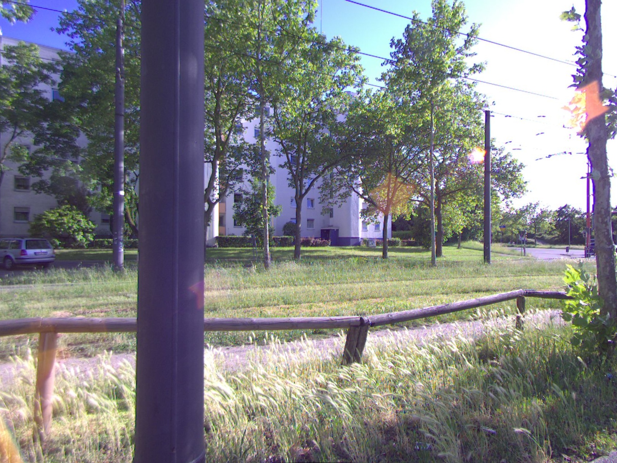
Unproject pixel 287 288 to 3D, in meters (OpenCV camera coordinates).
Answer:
(-0.52, 1.37, 9.52)

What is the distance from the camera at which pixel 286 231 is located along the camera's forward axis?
158ft

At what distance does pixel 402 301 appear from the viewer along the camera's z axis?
314 inches

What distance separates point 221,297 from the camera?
26.7 ft

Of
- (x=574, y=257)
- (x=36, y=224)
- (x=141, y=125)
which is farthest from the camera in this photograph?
(x=36, y=224)

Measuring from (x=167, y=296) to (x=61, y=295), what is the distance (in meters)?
2.43

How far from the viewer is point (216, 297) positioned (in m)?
7.92

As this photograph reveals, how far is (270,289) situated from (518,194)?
30719 millimetres

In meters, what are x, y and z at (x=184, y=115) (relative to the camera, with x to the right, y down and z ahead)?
(-0.62, -0.55, 1.91)

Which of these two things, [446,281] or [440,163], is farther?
[440,163]

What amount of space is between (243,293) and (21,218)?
36956 millimetres

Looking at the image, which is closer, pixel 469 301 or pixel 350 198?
pixel 469 301

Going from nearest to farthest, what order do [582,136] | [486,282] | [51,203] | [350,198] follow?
[582,136] → [486,282] → [51,203] → [350,198]

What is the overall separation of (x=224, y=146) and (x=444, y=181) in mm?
20277

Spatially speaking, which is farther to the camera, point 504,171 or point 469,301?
point 504,171

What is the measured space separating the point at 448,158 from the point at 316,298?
964 inches

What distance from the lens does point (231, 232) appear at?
1646 inches

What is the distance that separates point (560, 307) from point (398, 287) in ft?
18.3

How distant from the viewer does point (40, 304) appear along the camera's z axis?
6.77 meters

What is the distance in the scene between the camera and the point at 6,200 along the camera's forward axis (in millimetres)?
35214

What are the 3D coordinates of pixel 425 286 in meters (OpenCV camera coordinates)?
(3.21, 1.46, 10.28)

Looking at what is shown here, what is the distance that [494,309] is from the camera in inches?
288

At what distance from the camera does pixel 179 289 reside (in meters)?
9.76
